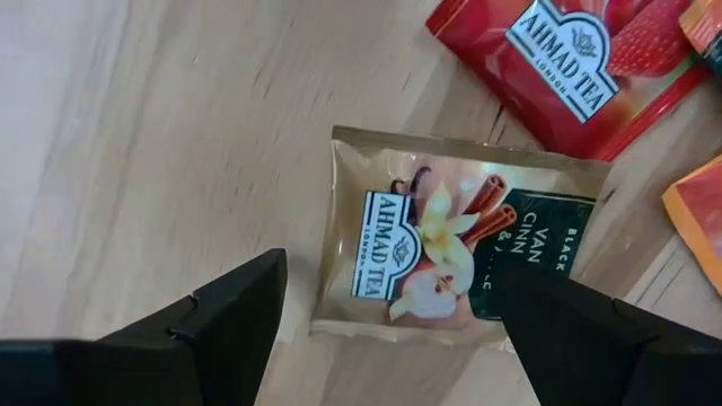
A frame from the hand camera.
the beige vanilla sachet at pixel (451, 241) range from camera	0.103 metres
the spot at (514, 340) range from camera	0.095 metres
the spot at (165, 247) range from camera	0.107 metres
